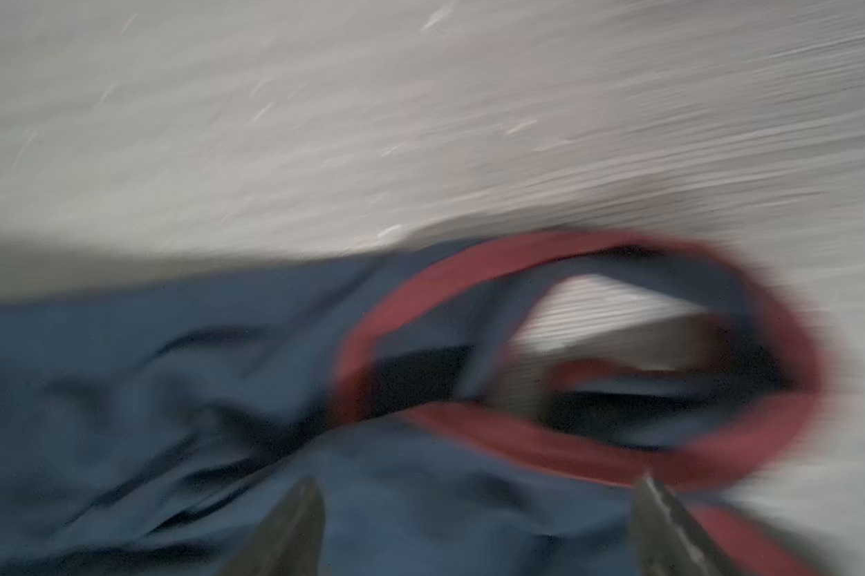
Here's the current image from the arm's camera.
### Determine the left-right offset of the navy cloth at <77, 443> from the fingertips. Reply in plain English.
9.2 inches left.

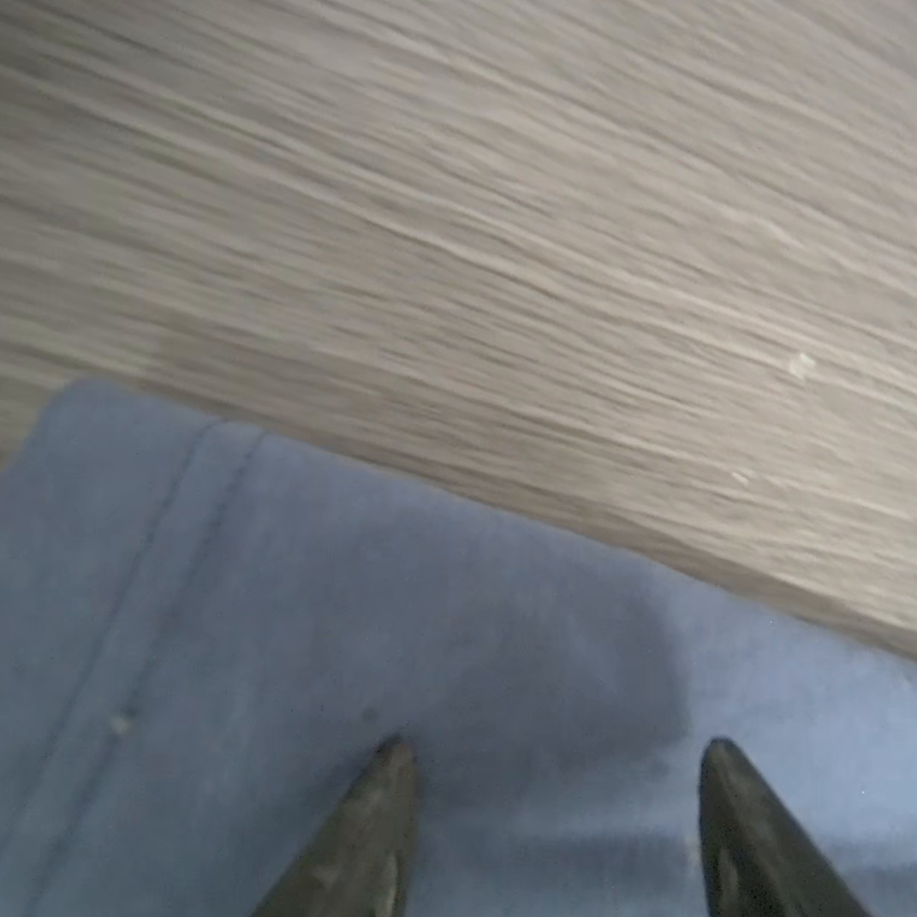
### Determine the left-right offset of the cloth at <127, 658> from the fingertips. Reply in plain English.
2.4 inches left.

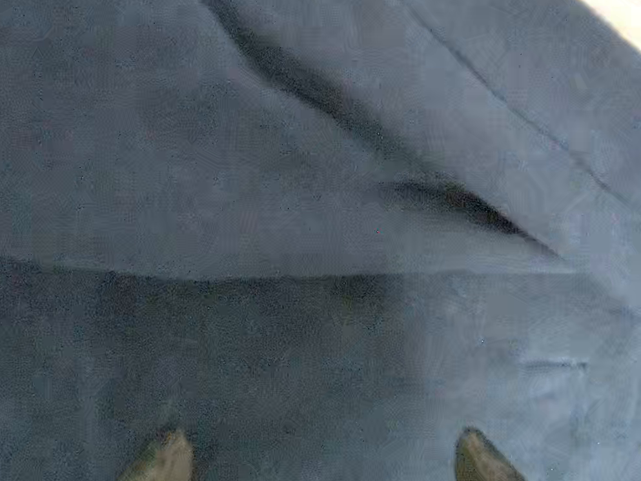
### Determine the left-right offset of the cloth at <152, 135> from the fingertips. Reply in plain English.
1.2 inches left.

